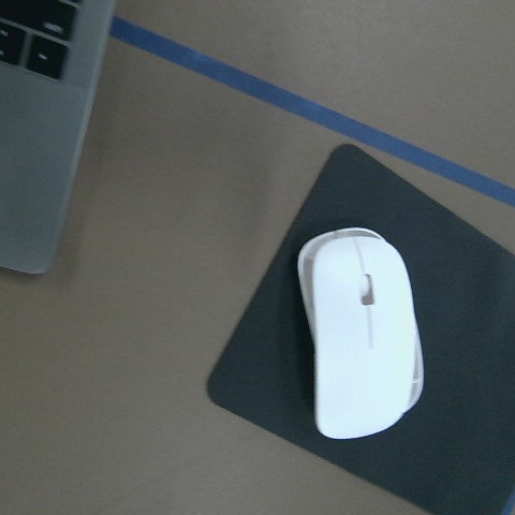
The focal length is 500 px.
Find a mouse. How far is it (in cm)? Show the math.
Position in the image: (355, 287)
Edge pixels: (350, 227), (374, 433)
Span in the image = √((374 - 350)² + (433 - 227)²) = 207 px
Physical span ≈ 11.6 cm
Distance = focal length · physical span / span in the image = 500 · 11.6 / 207 = 28.0 cm
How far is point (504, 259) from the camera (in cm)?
29.0
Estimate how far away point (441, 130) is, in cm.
27.6
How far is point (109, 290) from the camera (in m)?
0.251
